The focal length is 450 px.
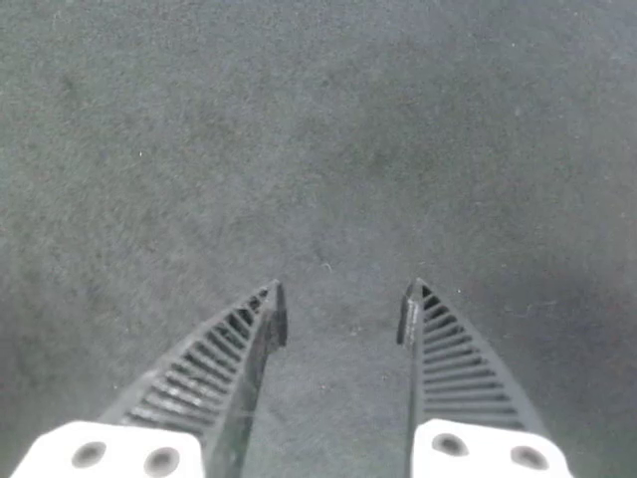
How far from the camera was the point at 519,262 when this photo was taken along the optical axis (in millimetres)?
187

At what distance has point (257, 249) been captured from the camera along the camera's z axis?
0.675ft

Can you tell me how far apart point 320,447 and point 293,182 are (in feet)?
0.381

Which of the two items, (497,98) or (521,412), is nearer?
(521,412)

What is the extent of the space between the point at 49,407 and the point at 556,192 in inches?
9.82

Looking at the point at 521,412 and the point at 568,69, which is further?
the point at 568,69

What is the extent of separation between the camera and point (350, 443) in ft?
0.634

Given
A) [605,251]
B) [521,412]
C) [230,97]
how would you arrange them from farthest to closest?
1. [230,97]
2. [605,251]
3. [521,412]

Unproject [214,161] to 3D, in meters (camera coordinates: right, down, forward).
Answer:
(-0.046, -0.033, 0.212)

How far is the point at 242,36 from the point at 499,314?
169 mm

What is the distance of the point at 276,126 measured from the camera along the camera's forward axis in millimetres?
208

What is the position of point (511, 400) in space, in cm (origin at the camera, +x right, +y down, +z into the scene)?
(3.8, 3.2, 8.7)

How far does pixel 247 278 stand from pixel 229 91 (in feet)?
0.289

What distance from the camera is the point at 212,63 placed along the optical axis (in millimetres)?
215

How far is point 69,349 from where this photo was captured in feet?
0.713

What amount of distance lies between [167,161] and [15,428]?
0.150 metres

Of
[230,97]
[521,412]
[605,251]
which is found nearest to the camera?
[521,412]

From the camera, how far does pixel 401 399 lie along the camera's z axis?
191 millimetres

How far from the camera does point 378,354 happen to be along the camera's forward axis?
19.4 cm

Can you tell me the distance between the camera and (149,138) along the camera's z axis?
218mm

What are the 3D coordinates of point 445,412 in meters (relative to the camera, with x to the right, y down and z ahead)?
(0.025, 0.034, 0.086)

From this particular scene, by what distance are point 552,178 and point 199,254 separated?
6.16 inches

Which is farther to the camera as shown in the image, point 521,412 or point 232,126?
point 232,126
